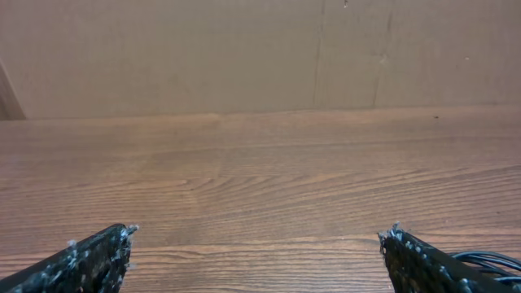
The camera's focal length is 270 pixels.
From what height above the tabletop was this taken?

248mm

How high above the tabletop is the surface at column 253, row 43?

149mm

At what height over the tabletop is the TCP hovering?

170mm

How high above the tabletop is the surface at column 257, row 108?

0mm

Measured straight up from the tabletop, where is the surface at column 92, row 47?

152mm

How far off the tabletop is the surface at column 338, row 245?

0mm

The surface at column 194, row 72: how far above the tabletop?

94mm

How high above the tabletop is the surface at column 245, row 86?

58mm

